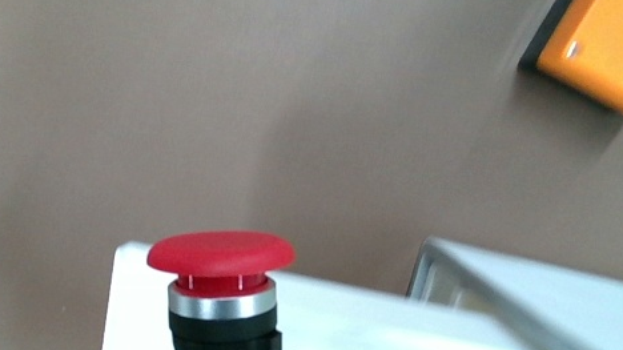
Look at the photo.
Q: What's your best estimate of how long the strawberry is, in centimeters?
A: This image doesn't seem to have a strawberry in it.
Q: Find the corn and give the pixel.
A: I can't see the corn here.
Q: The red cap length, in centimeters?
A: Estimated 3.9 cm.
